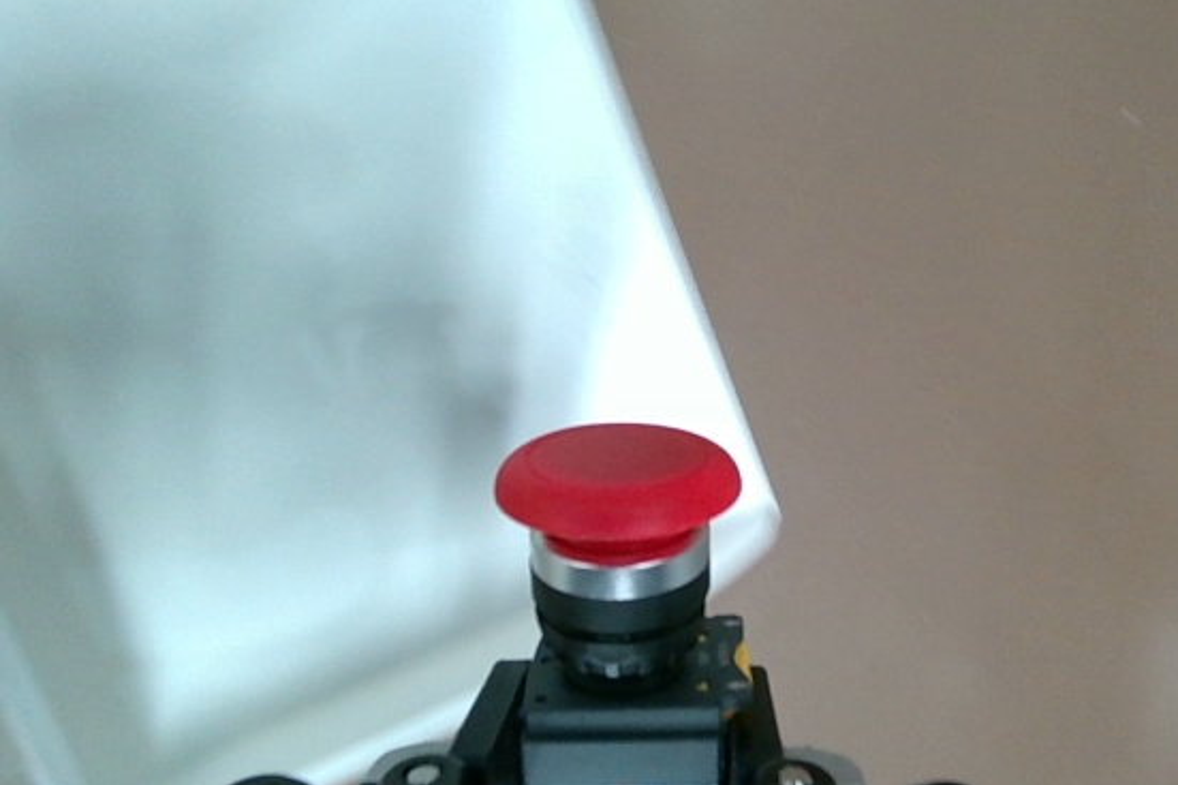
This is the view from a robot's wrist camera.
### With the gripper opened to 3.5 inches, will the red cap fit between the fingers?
yes

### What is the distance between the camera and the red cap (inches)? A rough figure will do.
5 inches

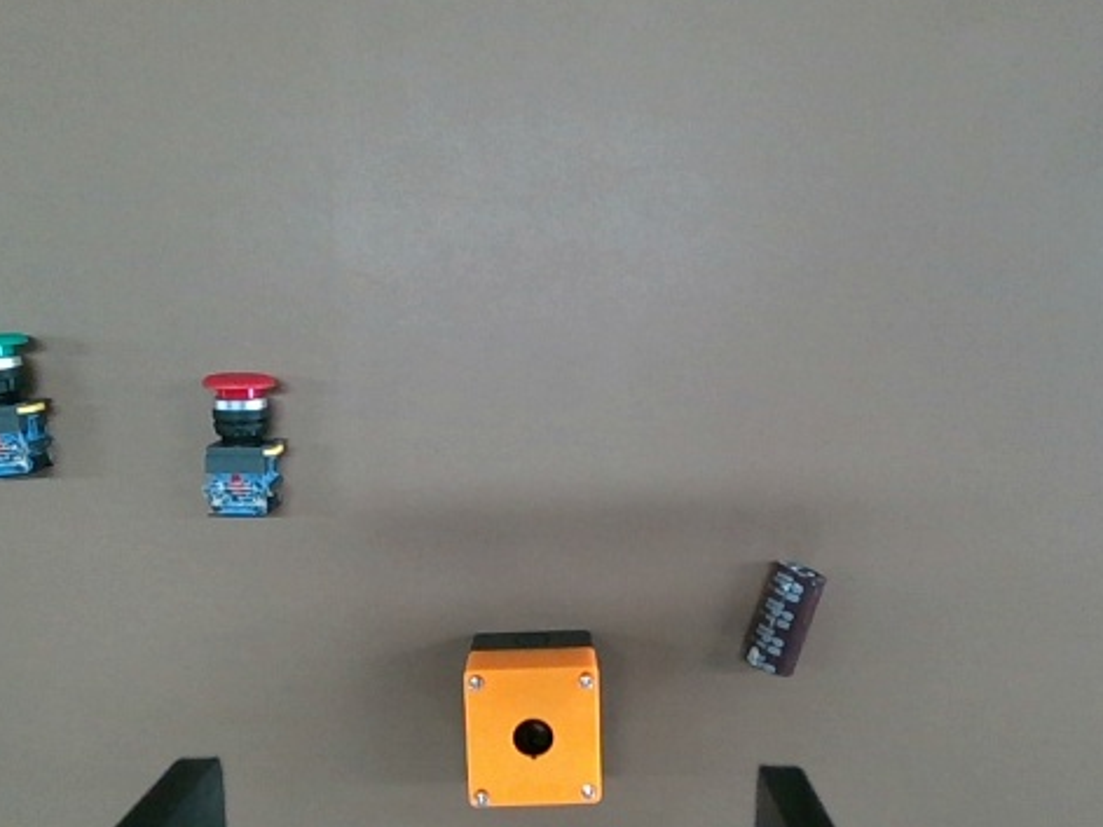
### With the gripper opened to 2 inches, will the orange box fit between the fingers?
no

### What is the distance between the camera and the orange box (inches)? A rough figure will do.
19 inches

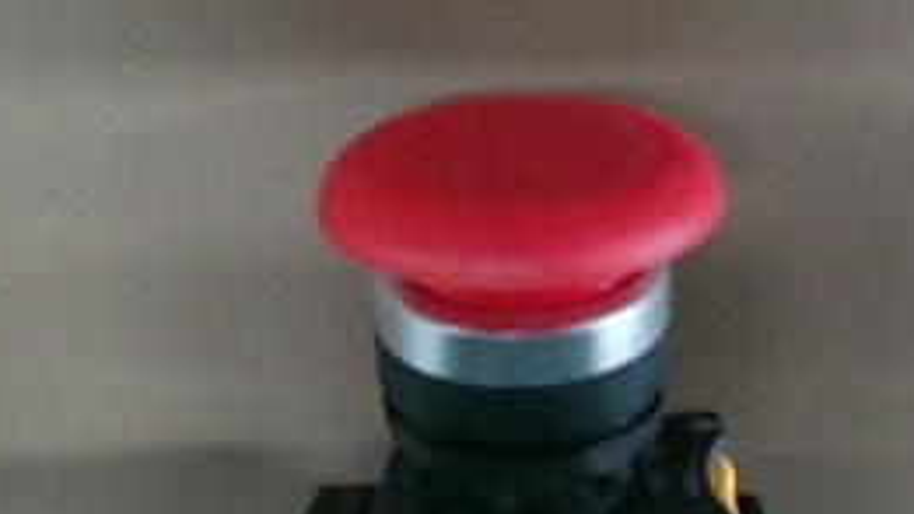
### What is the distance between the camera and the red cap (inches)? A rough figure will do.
5 inches

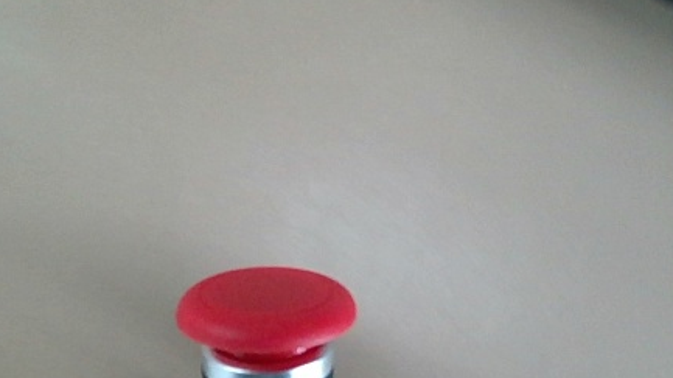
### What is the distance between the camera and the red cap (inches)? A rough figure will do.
5 inches

